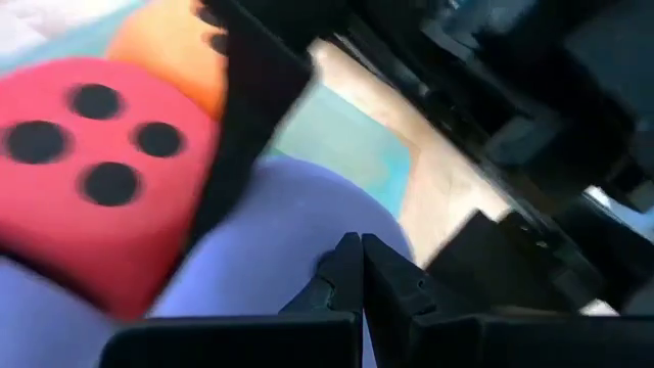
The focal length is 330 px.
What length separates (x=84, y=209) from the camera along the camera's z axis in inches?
3.58

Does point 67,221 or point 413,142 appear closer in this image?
point 67,221

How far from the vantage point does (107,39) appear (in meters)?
0.212

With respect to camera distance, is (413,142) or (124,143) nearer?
(124,143)

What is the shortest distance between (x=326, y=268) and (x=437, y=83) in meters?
0.052

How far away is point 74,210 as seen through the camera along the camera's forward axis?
3.52 inches

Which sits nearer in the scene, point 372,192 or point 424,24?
point 424,24

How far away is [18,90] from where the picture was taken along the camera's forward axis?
95 mm

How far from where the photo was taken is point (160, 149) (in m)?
0.109

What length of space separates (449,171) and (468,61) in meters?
0.269

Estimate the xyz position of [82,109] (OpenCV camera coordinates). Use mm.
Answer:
(-77, -24, 101)

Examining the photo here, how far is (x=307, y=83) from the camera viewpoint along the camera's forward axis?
0.225 ft

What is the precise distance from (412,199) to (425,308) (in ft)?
0.756

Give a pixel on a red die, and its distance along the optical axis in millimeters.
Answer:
(92, 175), 95 millimeters

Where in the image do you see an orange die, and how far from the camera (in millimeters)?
(168, 51), 127 millimeters

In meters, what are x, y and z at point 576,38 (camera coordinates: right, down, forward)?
(0.046, -0.028, 0.061)

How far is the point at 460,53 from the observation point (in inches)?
3.01

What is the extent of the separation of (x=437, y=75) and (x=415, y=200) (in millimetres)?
216

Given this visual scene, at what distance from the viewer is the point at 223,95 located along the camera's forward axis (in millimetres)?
75
